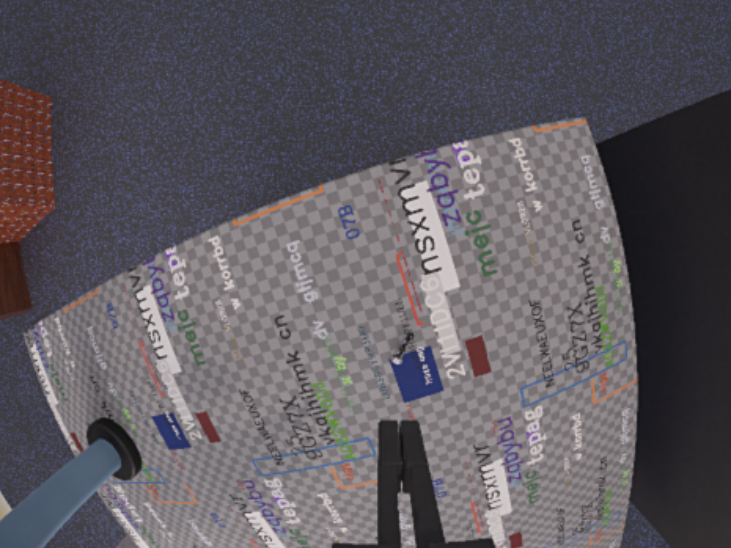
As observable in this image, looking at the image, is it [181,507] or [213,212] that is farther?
[213,212]

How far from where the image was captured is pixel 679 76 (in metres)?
0.820

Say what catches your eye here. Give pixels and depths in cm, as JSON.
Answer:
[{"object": "bolt", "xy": [403, 347], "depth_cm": 27.5}]

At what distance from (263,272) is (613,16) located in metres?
1.649

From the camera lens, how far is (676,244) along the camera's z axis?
40.3cm

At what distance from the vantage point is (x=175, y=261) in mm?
287

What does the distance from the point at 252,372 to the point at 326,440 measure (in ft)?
0.317

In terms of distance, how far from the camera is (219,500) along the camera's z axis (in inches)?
12.35

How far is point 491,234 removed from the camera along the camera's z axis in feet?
0.885

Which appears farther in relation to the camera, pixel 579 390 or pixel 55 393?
pixel 55 393

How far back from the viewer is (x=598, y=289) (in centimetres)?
26.8

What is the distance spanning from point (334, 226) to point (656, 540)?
8.795ft

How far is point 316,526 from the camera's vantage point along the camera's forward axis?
12.18 inches

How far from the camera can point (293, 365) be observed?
29.0 cm

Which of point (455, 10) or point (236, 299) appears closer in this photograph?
point (236, 299)

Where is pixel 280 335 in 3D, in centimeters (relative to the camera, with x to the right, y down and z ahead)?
(-7.6, 5.4, 28.8)

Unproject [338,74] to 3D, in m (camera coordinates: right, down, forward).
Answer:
(-0.090, -0.629, 0.925)

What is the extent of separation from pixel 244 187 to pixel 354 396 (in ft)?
2.835
